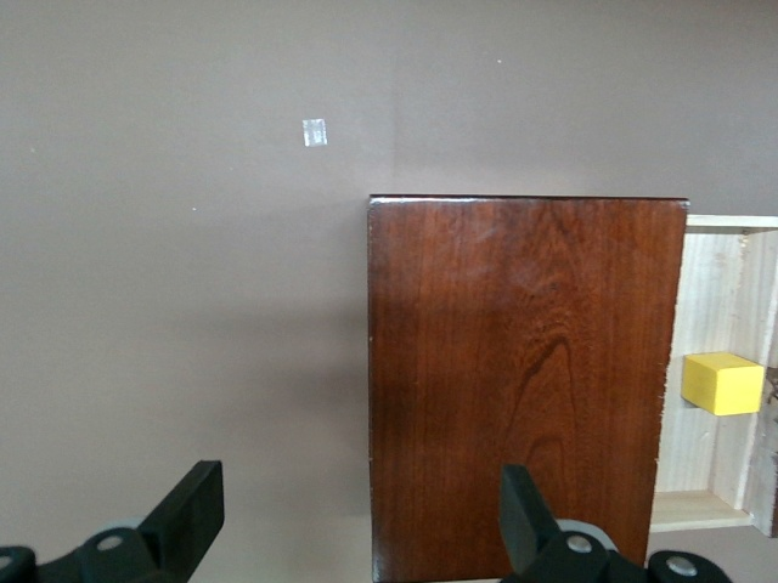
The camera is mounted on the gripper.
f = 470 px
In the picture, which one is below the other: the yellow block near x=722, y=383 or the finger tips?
the finger tips
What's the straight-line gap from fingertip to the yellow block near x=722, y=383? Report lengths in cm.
approx 44.7 cm
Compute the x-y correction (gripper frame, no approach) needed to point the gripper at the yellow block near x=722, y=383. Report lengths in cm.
right: 33.4 cm, then down: 4.9 cm
